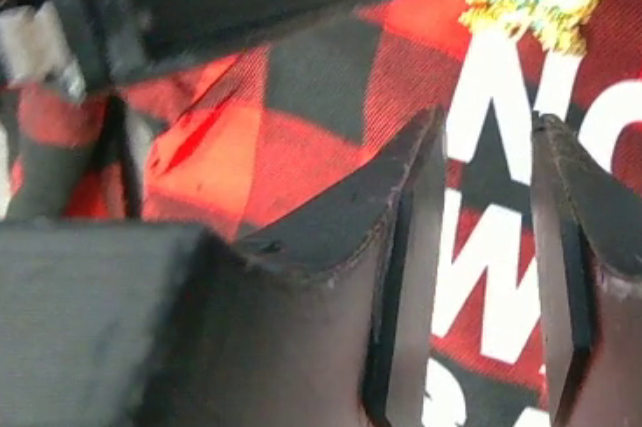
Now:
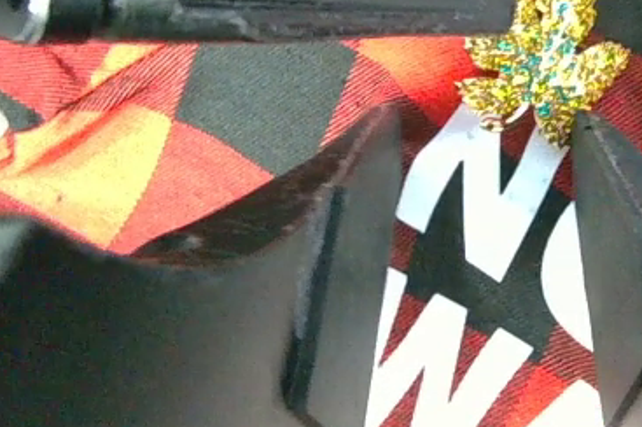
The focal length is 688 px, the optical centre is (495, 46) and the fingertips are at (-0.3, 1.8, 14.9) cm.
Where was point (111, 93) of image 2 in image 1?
[214, 96]
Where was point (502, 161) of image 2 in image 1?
[523, 83]
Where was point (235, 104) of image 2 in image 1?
[303, 87]
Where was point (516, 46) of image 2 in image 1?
out of view
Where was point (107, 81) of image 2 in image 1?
[210, 87]
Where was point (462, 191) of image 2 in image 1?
[497, 123]
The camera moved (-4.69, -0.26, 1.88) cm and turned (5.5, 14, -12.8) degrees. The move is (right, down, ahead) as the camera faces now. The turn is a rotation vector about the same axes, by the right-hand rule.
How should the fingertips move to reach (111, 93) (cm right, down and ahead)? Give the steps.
Same point in image 1: (214, 96)
Lens distortion: small
Without the rotation = (214, 96) rotated by (-5.5, -14, 12.8) degrees = (-24, 81)
Shift in x = -24 - 111 = -135 px
Pixels from centre = -24 - 495 = -519 px
Depth = (focal length × move right - pixels from centre × move ahead) / shift = (688 × (-4.69) - (-519) × 1.88) / (-135) = (-3226.72 - (-975.72)) / (-135) = -2251 / (-135) = 16.7 cm
Right of the camera = (x - centre x) × depth / focal length = (111 - 495) × 16.7 / 688 = -9.3 cm
Down from the camera = (y - centre y) × depth / focal length = (93 - 46) × 16.7 / 688 = 1.1 cm
From the fingertips = (right, down, depth) - fingertips = (-9.3, 1.1, 16.7) - (-0.3, 1.8, 14.9) = (-9.0, -0.7, 1.8) cm
Would the fingertips close on that exact spot? no
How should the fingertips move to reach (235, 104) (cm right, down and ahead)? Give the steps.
Same point in image 1: (303, 87)
Lens distortion: small
Without the rotation = (303, 87) rotated by (-5.5, -14, 12.8) degrees = (90, 93)
Shift in x = 90 - 235 = -145 px
Pixels from centre = 90 - 495 = -405 px
Depth = (focal length × move right - pixels from centre × move ahead) / shift = (688 × (-4.69) - (-405) × 1.88) / (-145) = (-3226.72 - (-761.4)) / (-145) = -2465.32 / (-145) = 17.0 cm
Right of the camera = (x - centre x) × depth / focal length = (235 - 495) × 17.0 / 688 = -6.4 cm
Down from the camera = (y - centre y) × depth / focal length = (104 - 46) × 17.0 / 688 = 1.4 cm
From the fingertips = (right, down, depth) - fingertips = (-6.4, 1.4, 17.0) - (-0.3, 1.8, 14.9) = (-6.1, -0.4, 2.1) cm
Would the fingertips close on that exact spot? no
